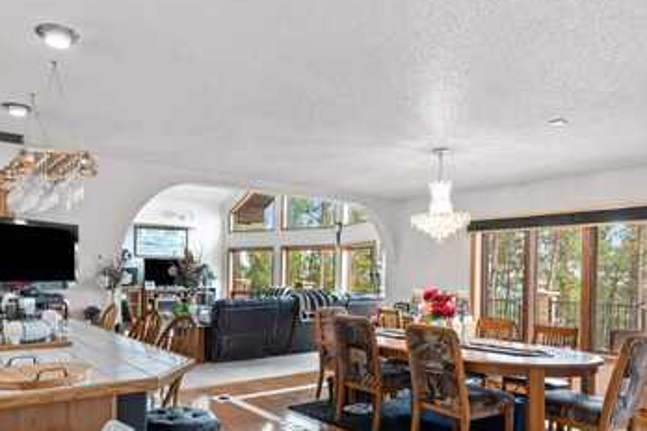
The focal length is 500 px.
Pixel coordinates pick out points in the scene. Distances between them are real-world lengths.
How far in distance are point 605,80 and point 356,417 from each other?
3011 mm

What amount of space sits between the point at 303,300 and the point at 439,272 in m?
1.94

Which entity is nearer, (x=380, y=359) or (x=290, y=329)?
(x=380, y=359)

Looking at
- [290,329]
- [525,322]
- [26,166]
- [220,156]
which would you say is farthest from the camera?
[290,329]

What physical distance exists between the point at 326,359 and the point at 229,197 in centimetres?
860

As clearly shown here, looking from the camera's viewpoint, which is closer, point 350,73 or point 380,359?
point 350,73

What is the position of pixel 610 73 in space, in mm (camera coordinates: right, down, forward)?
(1456, -706, 2921)

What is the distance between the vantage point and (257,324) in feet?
21.8

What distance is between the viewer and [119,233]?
4.76 metres

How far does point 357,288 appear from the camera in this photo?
1055 cm

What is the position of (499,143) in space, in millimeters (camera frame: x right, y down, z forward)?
(1380, -543, 4367)

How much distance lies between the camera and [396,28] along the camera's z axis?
2369 millimetres

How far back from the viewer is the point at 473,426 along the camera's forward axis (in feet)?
13.6

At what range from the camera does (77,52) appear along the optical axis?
2.52m

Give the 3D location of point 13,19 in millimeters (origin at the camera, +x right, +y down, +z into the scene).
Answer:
(-1354, -845, 2149)

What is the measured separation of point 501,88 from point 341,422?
2.76 m

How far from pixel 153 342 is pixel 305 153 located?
237 cm

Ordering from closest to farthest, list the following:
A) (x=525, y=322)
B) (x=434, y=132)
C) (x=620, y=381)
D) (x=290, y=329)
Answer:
(x=620, y=381) < (x=434, y=132) < (x=525, y=322) < (x=290, y=329)

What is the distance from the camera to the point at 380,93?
319cm

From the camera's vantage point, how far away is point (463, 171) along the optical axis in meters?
5.51

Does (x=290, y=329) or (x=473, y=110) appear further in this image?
(x=290, y=329)

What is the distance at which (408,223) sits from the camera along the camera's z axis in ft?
24.1

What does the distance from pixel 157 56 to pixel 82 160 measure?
2.19 feet
